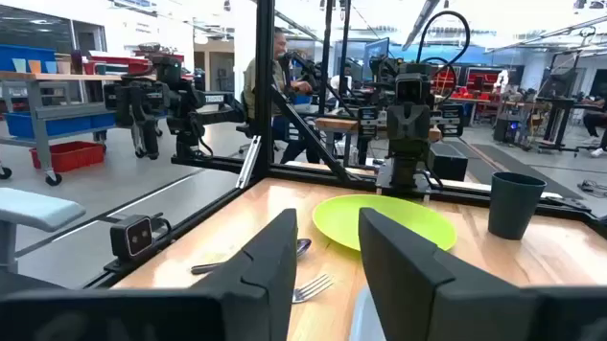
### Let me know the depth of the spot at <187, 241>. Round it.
Around 0.5 metres

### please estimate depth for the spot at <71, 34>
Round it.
Around 4.9 metres

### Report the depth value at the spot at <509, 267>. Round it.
Around 0.5 metres

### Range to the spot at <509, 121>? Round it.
Around 5.4 metres

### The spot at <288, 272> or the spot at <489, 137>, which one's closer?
The spot at <288, 272>

